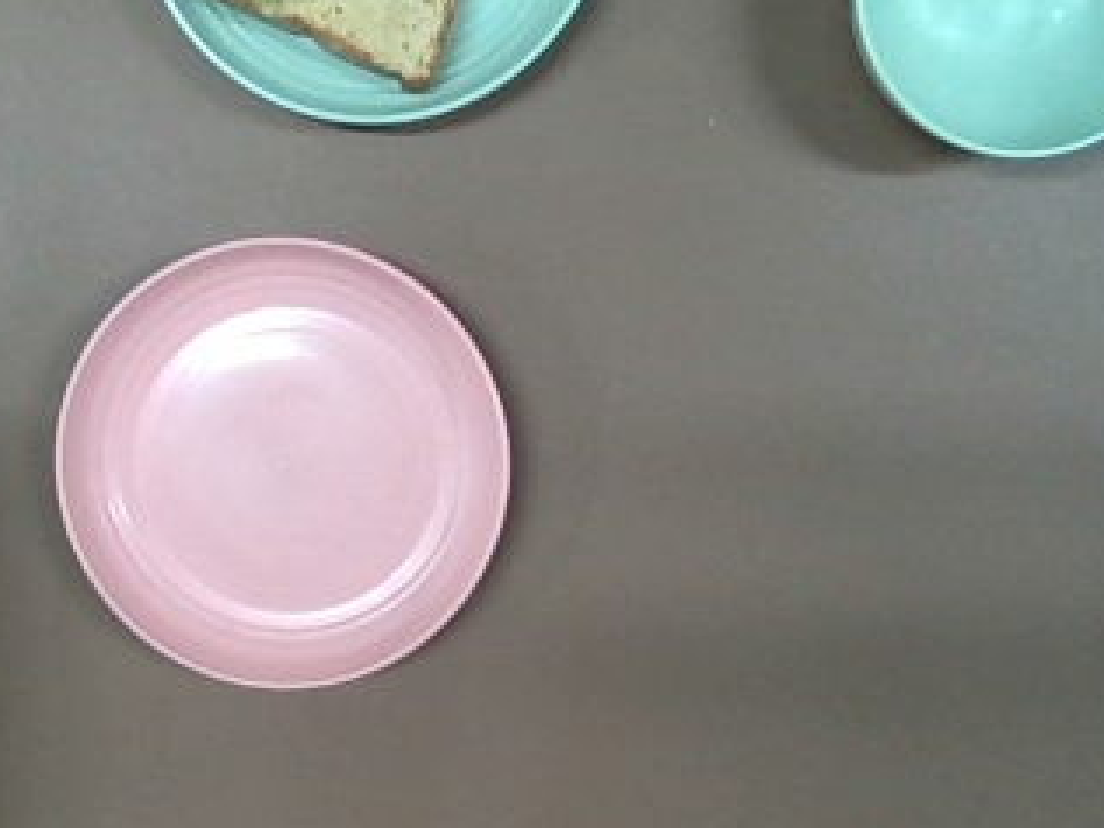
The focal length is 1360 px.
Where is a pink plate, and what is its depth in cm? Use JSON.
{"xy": [281, 420], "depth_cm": 60.7}
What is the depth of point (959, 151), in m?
0.57
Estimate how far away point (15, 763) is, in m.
0.64
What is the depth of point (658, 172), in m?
0.58
